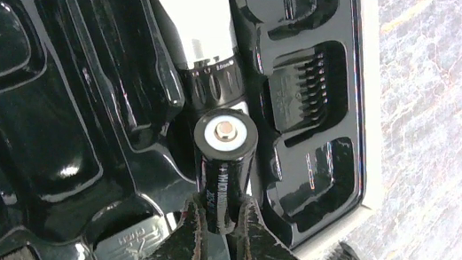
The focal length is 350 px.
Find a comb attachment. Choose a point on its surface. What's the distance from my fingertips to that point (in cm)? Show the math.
Where the fingertips would meet: at (225, 202), depth ≈ 14.9 cm
Comb attachment: at (304, 86), depth ≈ 19.8 cm
Forward = object depth - fingertip depth = 19.8 - 14.9 = 4.9 cm
Right of the fingertips ≈ 4.4 cm
Down from the fingertips ≈ -6.0 cm
Straight-line distance = √(forward² + right² + down²) = √(4.9² + 4.4² + (-6.0)²) = 8.9 cm
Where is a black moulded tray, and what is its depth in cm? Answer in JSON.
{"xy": [47, 122], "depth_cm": 15.6}
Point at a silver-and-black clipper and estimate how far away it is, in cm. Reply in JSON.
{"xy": [193, 24], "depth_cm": 15.2}
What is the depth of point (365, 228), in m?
0.367
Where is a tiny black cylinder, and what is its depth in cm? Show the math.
Position in the image: (224, 157)
Opposite edges: (197, 171), (249, 171)
Apparent size = 249 - 197 = 52 px
Actual size ≈ 1.7 cm
Distance from the camera = focal length · actual size / apparent size = 350 · 1.7 / 52 = 11.4 cm
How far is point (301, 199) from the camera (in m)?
0.228
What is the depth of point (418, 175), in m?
0.401
